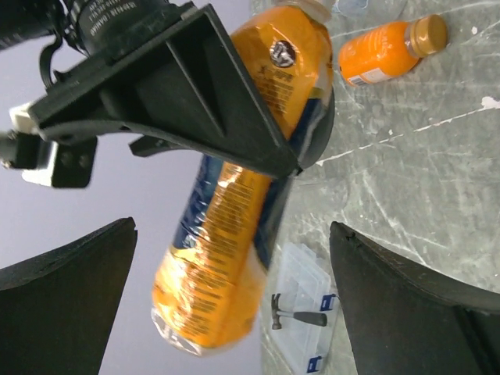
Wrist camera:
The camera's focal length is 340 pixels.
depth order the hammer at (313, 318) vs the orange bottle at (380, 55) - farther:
hammer
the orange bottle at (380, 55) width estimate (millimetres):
61
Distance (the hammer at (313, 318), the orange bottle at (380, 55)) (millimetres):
377
